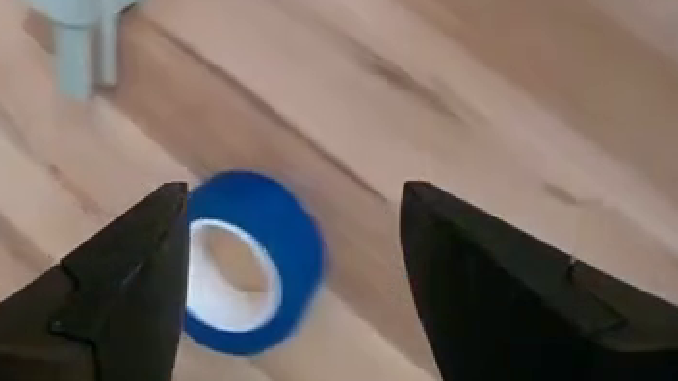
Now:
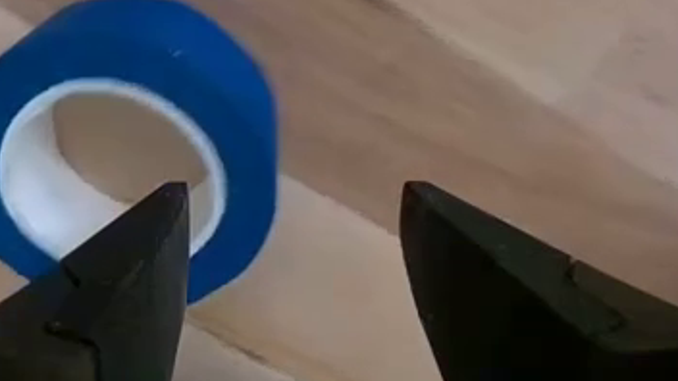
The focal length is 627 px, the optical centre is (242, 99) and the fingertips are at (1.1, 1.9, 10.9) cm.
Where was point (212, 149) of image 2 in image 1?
[274, 268]
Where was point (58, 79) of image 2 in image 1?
[202, 216]
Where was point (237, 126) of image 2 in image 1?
[292, 255]
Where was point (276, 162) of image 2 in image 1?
[319, 283]
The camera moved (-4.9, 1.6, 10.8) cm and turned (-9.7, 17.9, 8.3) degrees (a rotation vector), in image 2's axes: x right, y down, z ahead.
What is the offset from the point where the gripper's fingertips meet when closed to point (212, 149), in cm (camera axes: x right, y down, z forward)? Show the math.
Same point in image 1: (274, 268)
Lens distortion: small
With the camera's turn undone = (274, 268) rotated by (9.7, -17.9, -8.3) degrees = (93, 169)
Disparity in x = 93 - 212 = -119 px
Pixels from centre = 93 - 242 = -149 px
Depth = (focal length * move right - pixels from centre * move ahead) / disparity = (627 * (-4.9) - (-149) * 10.8) / (-119) = (-3072.3 - (-1609.2)) / (-119) = -1463.1 / (-119) = 12.3 cm
Right of the camera = (x - centre x) * depth / focal length = (212 - 242) * 12.3 / 627 = -0.6 cm
Down from the camera = (y - centre y) * depth / focal length = (149 - 99) * 12.3 / 627 = 1.0 cm
From the fingertips = (right, down, depth) - fingertips = (-0.6, 1.0, 12.3) - (1.1, 1.9, 10.9) = (-1.7, -0.9, 1.4) cm
Would closing now pinch that exact spot? no
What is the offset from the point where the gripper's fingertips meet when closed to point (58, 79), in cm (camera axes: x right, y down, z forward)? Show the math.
Same point in image 1: (202, 216)
Lens distortion: small
With the camera's turn undone = (202, 216) rotated by (9.7, -17.9, -8.3) degrees = (8, 132)
Disparity in y = 132 - 79 = 53 px
Pixels from centre = 132 - 99 = 33 px
Depth = (focal length * move down - pixels from centre * move ahead) / disparity = (627 * 1.6 - 33 * 10.8) / 53 = (1003.2 - 356.4) / 53 = 646.8 / 53 = 12.2 cm
Right of the camera = (x - centre x) * depth / focal length = (58 - 242) * 12.2 / 627 = -3.6 cm
Down from the camera = (y - centre y) * depth / focal length = (79 - 99) * 12.2 / 627 = -0.4 cm
From the fingertips = (right, down, depth) - fingertips = (-3.6, -0.4, 12.2) - (1.1, 1.9, 10.9) = (-4.7, -2.3, 1.3) cm
Would closing now pinch that exact spot? no
